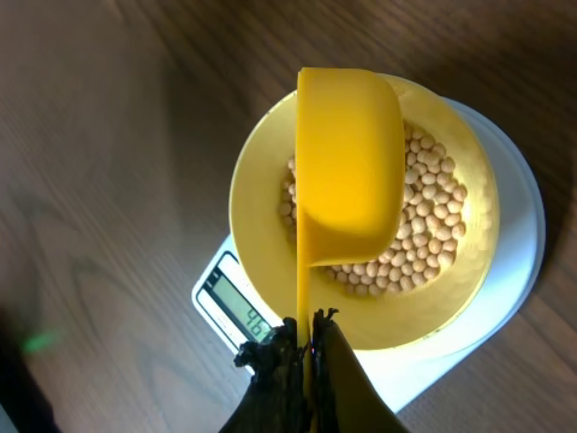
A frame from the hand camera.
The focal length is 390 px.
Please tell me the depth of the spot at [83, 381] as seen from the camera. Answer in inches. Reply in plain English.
Roughly 15.2in.
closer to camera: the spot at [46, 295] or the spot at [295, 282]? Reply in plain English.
The spot at [295, 282] is nearer the lens.
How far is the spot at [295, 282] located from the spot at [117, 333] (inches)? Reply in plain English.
Approximately 9.2in.
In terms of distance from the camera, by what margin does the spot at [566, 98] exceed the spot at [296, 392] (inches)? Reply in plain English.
The spot at [566, 98] is farther by 5.0in.
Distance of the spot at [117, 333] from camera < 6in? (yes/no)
No
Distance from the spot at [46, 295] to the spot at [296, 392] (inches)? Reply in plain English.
About 16.4in.
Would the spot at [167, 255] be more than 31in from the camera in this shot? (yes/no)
No
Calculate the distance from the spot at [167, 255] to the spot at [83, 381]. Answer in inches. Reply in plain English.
Around 7.0in.
